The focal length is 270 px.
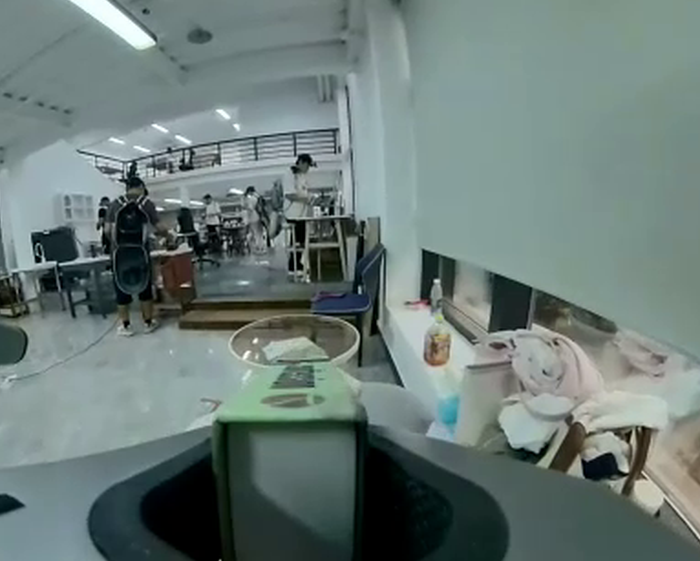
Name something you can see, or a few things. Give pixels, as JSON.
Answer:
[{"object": "book", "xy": [287, 550]}]

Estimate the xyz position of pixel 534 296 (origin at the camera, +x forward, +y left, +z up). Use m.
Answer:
(0.959, -0.681, -0.057)

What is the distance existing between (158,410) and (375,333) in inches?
68.25

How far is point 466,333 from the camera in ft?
4.339

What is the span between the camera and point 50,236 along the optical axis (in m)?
2.673

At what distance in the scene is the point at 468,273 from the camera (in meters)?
1.776

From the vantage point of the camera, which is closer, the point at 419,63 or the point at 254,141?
the point at 419,63

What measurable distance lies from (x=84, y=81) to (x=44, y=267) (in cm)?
267.9

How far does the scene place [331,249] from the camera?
10.814 ft

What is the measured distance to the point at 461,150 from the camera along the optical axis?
1.131 metres

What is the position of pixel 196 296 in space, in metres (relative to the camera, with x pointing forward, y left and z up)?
(2.906, 1.786, -0.192)

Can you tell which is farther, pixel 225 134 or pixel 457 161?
pixel 225 134

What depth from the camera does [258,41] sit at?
2210 mm

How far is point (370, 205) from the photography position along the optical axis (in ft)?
8.058

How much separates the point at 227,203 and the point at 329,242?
2.114m

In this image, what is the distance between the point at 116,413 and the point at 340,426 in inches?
72.05

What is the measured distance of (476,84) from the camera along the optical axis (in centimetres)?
92.0

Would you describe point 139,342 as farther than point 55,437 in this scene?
Yes
